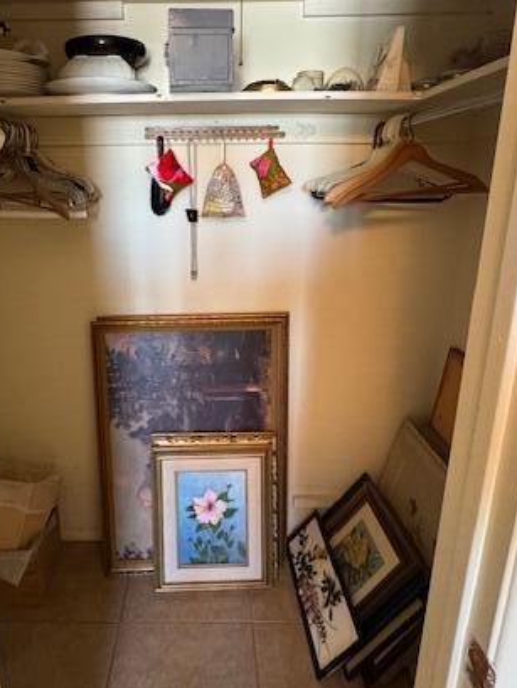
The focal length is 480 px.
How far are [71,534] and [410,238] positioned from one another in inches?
63.8

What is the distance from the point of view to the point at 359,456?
1.86m

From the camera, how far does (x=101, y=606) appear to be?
1.67m

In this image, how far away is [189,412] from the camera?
169 centimetres

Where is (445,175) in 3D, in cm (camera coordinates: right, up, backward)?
(49, 45, -131)

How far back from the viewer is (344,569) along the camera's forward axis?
162 cm

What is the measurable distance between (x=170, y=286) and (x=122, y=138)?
0.49m

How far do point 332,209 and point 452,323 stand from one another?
0.56m

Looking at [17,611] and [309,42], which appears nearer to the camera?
[309,42]

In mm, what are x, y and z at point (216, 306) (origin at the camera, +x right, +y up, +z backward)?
(-147, 130, -1607)

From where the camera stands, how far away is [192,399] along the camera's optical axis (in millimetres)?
1672

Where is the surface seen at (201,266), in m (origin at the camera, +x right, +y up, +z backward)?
(-0.19, 0.26, -1.55)

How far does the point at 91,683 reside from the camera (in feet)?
4.77

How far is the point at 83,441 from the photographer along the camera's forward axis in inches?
67.5

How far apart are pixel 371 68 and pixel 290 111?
261mm

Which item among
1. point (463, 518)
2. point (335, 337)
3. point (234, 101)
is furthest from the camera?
point (335, 337)

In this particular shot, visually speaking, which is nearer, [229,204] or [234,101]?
[234,101]

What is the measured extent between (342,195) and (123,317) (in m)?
0.79

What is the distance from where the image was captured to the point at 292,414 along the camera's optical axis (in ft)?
5.82

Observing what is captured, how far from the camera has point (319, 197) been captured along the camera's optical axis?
1424mm

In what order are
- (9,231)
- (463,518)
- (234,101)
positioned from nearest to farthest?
(463,518)
(234,101)
(9,231)

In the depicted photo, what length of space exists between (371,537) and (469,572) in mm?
1028
